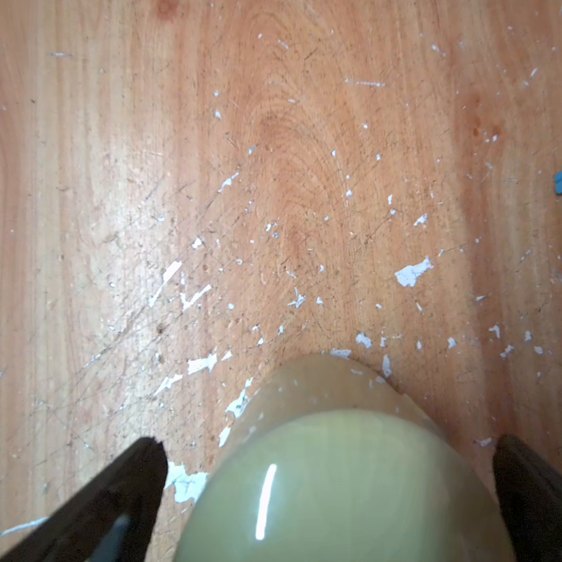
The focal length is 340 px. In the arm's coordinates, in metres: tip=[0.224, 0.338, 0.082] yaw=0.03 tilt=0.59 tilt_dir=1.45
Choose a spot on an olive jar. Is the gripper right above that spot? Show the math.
Olive jar: pixel (339, 491)
Going straight down, the gripper lands at: (328, 455)
Gap right in the picture ≈ -0.001 m
Gap up in the picture ≈ 0.003 m
Picture right, in the arm's axes = (cos(yaw), sin(yaw)) = (cos(0.03), sin(0.03)) = (1.000, 0.030)
Picture up, in the arm's axes = (-sin(yaw), cos(yaw)) = (-0.030, 1.000)
Move = gap right × picture right + gap up × picture up = -0.001 × (1.000, 0.030) + 0.003 × (-0.030, 1.000) = (-0.001, 0.003) m
Goal = tip + move = (0.224, 0.338) + (-0.001, 0.003) = (0.223, 0.341) m
Length of the move = √((-0.001)² + 0.003²) = 0.003 m
Lined up (within 0.02 m)? 0.003 < 0.02, so yes
